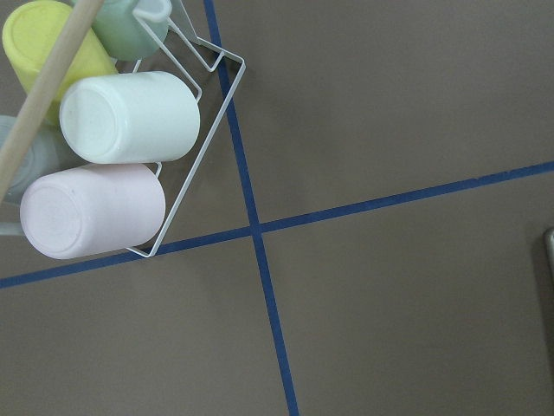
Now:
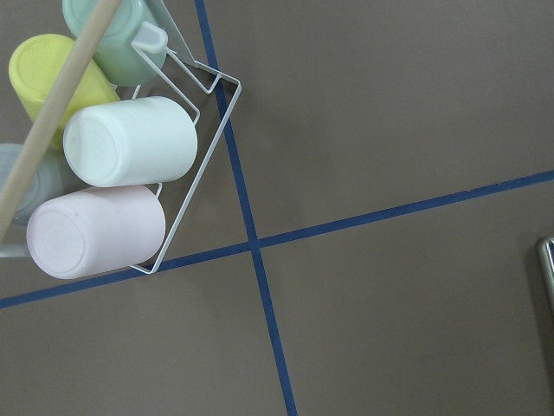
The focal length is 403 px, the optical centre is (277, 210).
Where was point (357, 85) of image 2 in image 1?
[365, 66]
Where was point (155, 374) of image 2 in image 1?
[152, 359]
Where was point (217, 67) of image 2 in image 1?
[221, 44]
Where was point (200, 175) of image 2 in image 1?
[201, 156]
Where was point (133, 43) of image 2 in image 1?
[135, 12]
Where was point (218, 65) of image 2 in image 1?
[221, 42]
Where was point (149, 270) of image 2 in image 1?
[147, 254]
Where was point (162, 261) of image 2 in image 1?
[160, 244]
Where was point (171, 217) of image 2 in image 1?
[171, 198]
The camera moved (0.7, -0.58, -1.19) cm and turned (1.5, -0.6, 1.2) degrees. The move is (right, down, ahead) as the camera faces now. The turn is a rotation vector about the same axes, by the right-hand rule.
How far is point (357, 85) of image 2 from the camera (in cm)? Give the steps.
In image 1: (365, 66)
Lens distortion: small
Corrected for the turn = (365, 66) rotated by (-1.5, 0.6, -1.2) degrees = (366, 76)
Parallax in x = 366 - 357 = 9 px, too small to triangulate
Estimated depth ~ 43.9 cm
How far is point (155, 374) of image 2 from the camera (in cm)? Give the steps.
In image 1: (152, 359)
Lens distortion: small
Corrected for the turn = (152, 359) rotated by (-1.5, 0.6, -1.2) degrees = (159, 373)
Parallax in x = 159 - 155 = 4 px, too small to triangulate
Estimated depth ~ 42.8 cm
